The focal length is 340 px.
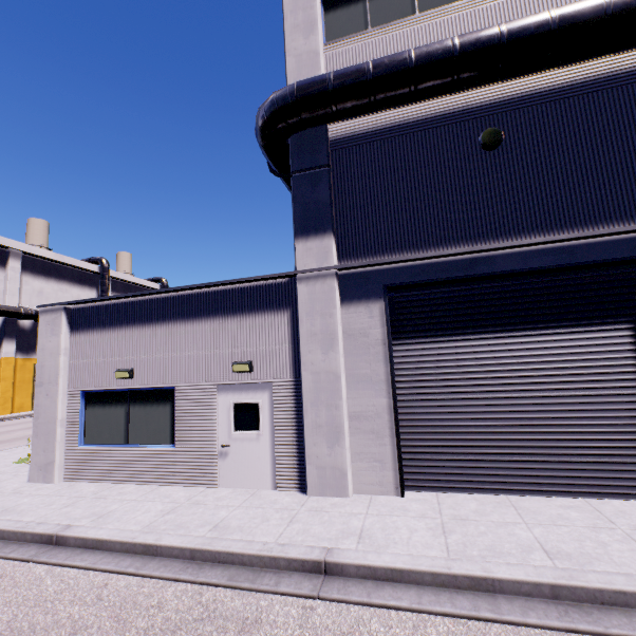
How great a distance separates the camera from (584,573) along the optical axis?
4.21 meters

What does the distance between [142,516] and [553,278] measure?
9.58 m

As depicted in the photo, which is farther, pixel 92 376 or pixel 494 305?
pixel 92 376

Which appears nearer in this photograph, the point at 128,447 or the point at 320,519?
the point at 320,519

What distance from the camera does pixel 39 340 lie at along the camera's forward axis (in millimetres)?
9759

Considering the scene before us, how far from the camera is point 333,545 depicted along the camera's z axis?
5.19m

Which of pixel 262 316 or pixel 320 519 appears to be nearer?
pixel 320 519

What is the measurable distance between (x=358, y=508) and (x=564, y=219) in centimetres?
698

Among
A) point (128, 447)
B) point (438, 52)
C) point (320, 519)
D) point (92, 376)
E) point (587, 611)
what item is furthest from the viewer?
point (92, 376)

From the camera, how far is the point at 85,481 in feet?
29.6

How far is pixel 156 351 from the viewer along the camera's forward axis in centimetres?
891

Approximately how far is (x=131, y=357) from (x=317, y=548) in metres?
6.88

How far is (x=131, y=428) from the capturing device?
8.99 m

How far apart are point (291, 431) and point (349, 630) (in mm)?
4084

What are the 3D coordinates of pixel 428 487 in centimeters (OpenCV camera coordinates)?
(231, 355, 711)

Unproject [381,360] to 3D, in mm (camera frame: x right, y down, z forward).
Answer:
(1392, 930, 7381)

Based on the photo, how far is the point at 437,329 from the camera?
744 centimetres

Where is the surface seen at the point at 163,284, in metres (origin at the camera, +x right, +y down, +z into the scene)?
(-22.34, -4.82, 48.57)

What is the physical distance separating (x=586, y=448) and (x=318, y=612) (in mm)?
5724

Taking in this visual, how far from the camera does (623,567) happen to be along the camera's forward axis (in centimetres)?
432

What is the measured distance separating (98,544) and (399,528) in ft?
16.9

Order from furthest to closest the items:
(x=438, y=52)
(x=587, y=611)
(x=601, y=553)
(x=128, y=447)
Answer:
(x=128, y=447) > (x=438, y=52) > (x=601, y=553) > (x=587, y=611)

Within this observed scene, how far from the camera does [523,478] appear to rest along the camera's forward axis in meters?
6.69
